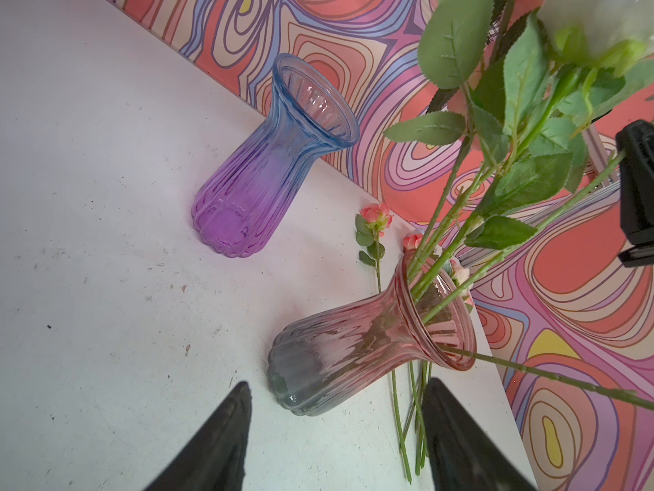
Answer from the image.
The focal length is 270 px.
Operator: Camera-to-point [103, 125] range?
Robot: 35.0 cm
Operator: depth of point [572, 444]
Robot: 61.3 cm
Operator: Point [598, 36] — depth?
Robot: 13.2 cm
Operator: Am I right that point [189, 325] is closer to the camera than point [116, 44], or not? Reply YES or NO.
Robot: YES
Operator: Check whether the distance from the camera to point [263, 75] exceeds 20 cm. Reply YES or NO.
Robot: YES
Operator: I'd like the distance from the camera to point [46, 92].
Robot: 32.6 cm
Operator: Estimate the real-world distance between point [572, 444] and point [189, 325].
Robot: 84.7 cm
